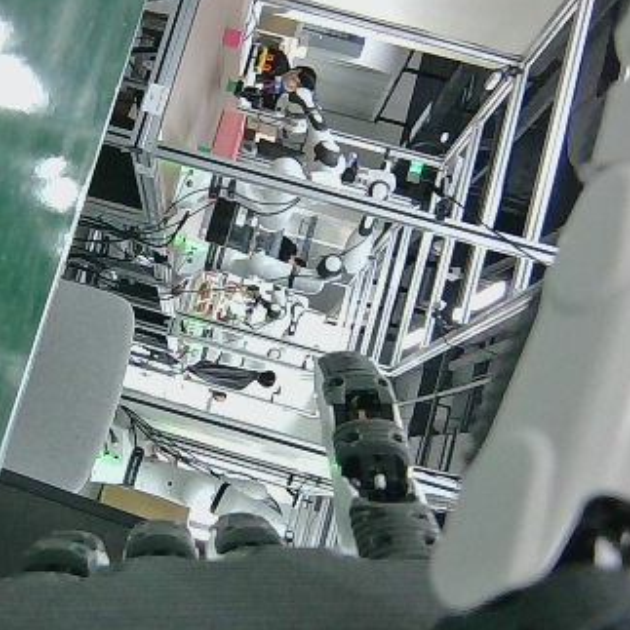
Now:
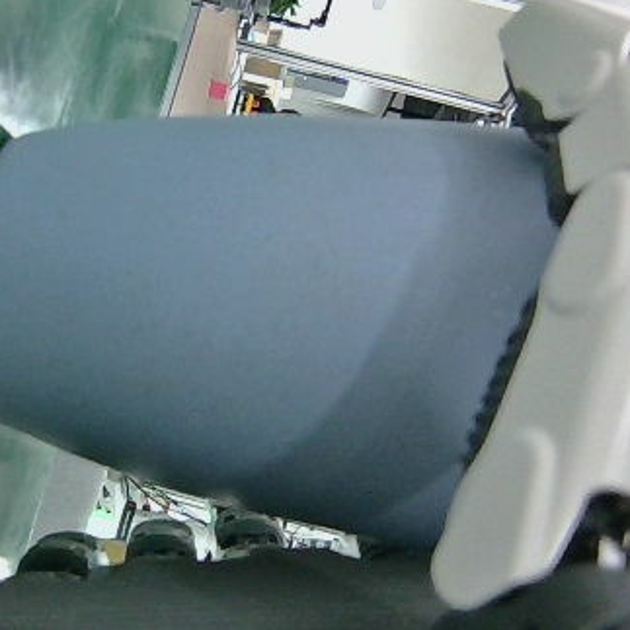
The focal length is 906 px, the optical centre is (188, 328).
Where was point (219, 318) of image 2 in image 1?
moved
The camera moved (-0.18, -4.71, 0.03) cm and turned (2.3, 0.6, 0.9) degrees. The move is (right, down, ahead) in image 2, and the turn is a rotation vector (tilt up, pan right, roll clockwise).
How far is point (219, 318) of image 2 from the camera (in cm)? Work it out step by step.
Match in image 1: it moved, so can't triangulate
Depth by eye ≈ 13.5 cm
